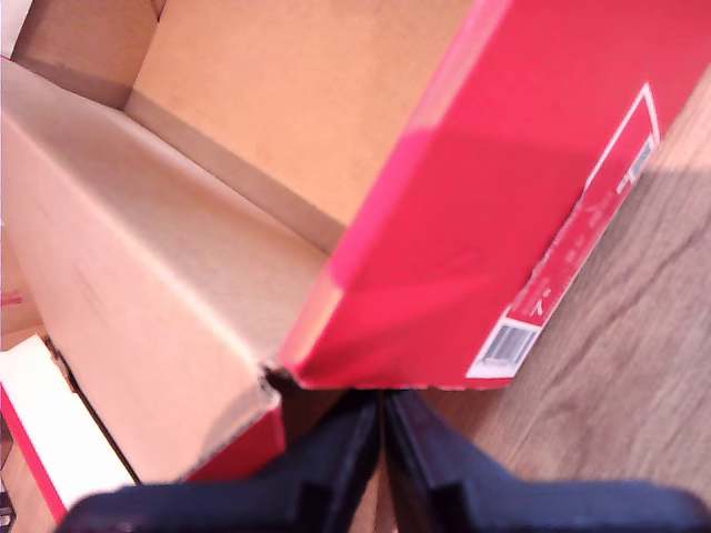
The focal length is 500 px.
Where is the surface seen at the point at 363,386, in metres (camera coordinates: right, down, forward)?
(-0.001, 0.022, 0.101)

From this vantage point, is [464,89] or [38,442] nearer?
[464,89]

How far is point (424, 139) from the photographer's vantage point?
76mm

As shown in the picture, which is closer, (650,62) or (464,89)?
(464,89)

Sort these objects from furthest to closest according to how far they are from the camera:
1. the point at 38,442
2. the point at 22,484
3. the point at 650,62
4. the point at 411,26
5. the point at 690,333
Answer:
the point at 22,484 → the point at 38,442 → the point at 411,26 → the point at 690,333 → the point at 650,62

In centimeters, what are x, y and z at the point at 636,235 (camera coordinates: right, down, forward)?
(8.8, -1.4, 16.6)

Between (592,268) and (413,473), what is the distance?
4.60 inches

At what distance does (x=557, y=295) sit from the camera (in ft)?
0.515

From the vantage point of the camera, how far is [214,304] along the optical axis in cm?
10.5

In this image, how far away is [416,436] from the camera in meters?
0.093

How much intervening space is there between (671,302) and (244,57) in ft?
0.814

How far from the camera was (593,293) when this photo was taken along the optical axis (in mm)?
171

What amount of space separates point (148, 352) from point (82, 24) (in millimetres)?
279

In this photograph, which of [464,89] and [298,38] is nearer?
[464,89]

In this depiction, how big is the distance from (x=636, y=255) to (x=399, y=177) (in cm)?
12.2

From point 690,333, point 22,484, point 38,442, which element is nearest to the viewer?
point 690,333

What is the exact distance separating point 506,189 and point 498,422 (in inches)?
4.42

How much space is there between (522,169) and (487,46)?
31mm

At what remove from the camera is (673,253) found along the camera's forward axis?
160 mm

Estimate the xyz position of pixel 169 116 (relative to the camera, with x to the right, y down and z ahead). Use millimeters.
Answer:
(-128, -104, 326)

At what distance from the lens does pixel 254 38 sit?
28.4 cm

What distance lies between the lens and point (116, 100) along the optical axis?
0.351 meters

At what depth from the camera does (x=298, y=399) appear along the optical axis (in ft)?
0.316
